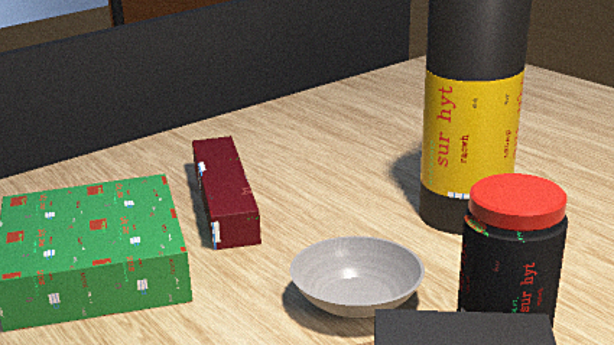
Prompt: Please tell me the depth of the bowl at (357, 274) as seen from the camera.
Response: About 75.0cm.

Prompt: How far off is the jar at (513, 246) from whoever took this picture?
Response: About 56.9cm.

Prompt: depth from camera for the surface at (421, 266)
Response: About 71.0cm.

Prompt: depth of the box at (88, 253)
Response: About 70.3cm.

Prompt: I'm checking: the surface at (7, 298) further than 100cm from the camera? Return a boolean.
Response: False

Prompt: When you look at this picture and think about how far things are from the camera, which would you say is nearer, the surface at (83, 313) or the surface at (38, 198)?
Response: The surface at (83, 313).

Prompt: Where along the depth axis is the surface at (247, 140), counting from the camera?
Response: About 105.7cm.

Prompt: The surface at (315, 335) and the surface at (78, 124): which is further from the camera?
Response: The surface at (78, 124).

